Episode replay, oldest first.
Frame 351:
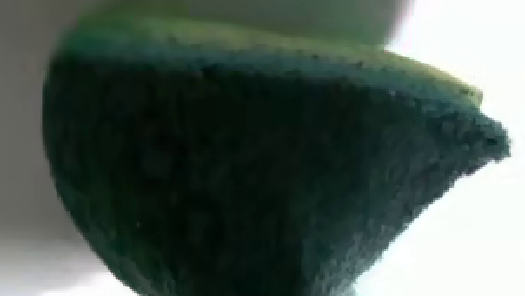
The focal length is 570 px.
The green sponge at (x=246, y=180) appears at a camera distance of 8 cm.
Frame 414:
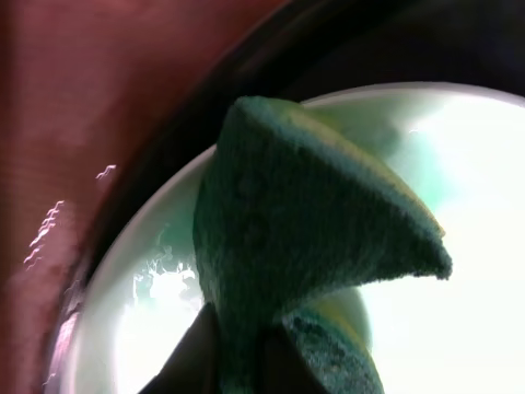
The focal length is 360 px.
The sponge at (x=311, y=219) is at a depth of 8 cm.
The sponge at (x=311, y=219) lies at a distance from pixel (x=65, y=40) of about 8 cm.
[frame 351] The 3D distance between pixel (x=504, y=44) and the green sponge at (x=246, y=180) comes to 7 cm.
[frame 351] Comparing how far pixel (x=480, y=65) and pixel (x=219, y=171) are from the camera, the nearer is pixel (x=219, y=171).
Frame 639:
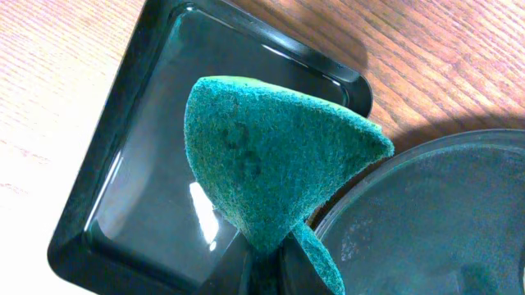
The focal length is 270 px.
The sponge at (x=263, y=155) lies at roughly 8 cm from the camera.
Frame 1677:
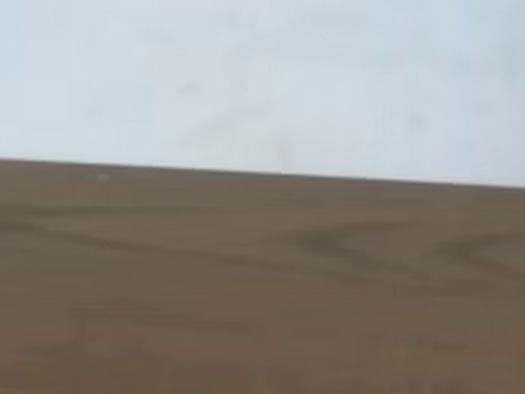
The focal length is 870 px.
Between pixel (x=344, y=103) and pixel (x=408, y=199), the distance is 8 cm.
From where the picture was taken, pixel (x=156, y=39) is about 61 cm away.
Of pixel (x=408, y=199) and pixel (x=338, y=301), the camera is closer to pixel (x=338, y=301).
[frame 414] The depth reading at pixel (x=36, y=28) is 9 cm.
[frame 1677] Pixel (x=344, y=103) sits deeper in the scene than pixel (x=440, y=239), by 8 cm.
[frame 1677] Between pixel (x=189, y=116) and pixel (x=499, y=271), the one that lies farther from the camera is pixel (x=189, y=116).
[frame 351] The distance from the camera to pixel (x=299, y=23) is 10 cm.
